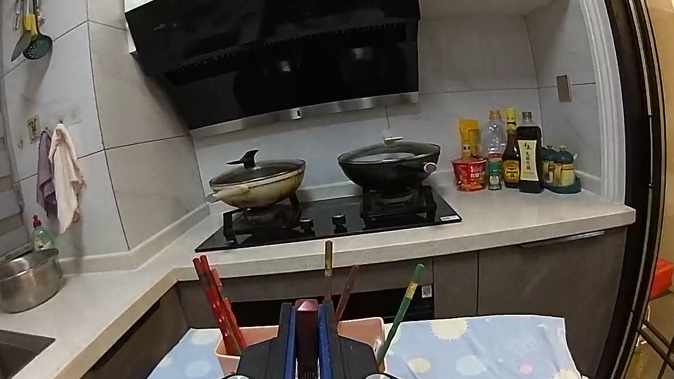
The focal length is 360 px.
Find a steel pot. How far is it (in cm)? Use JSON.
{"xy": [263, 183], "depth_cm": 104.5}
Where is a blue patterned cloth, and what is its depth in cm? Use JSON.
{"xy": [510, 361], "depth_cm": 45.1}
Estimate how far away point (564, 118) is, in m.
1.015
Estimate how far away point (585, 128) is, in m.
0.888
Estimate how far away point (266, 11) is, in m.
0.903
